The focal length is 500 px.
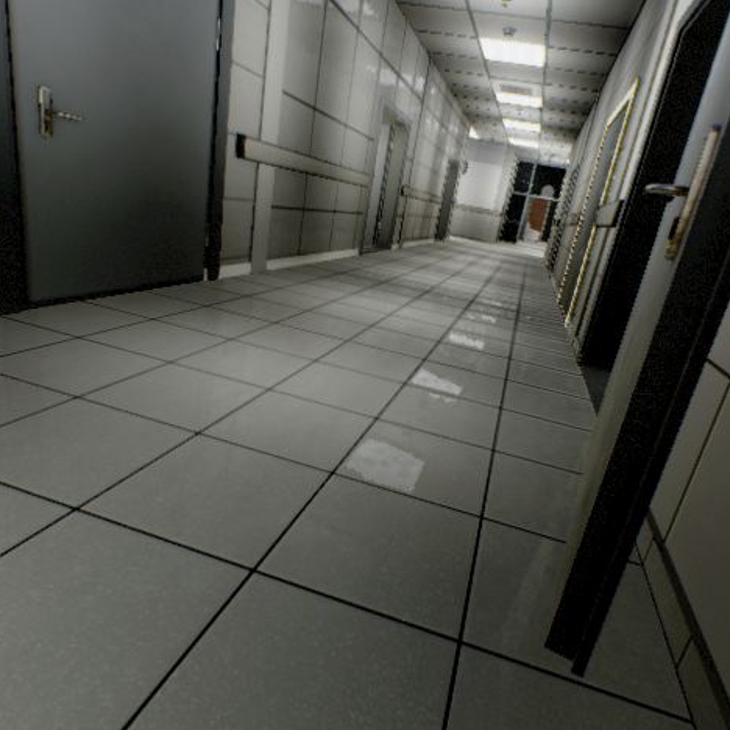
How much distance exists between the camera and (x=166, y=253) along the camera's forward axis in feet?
11.9

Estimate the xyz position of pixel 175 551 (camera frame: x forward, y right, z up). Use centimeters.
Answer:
(123, -45, -45)

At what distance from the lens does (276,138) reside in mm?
4624

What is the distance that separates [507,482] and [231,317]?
2.14m

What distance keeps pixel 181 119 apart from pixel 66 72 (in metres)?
0.89

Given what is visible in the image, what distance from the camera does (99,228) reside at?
10.0ft

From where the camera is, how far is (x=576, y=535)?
1.12m

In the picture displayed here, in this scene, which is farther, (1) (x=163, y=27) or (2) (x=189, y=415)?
(1) (x=163, y=27)

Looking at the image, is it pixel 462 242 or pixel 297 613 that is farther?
pixel 462 242

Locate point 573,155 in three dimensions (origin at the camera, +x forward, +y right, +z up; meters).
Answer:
(13.11, 5.64, 5.66)

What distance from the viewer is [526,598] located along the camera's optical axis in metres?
1.22

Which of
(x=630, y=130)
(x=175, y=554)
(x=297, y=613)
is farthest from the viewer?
(x=630, y=130)

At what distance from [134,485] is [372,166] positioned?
6.60 m

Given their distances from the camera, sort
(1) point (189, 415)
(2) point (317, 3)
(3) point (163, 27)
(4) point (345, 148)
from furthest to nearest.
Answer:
(4) point (345, 148) → (2) point (317, 3) → (3) point (163, 27) → (1) point (189, 415)

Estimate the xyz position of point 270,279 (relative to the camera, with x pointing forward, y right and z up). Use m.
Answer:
(4.63, -0.84, 0.77)

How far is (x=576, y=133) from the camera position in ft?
41.0

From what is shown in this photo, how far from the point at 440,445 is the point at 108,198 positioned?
247cm

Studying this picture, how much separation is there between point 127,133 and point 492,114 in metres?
11.4

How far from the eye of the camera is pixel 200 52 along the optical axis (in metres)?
3.47

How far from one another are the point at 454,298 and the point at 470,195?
45.4 feet

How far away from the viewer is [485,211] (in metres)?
17.7

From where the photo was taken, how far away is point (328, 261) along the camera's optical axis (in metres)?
6.43

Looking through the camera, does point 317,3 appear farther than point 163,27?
Yes
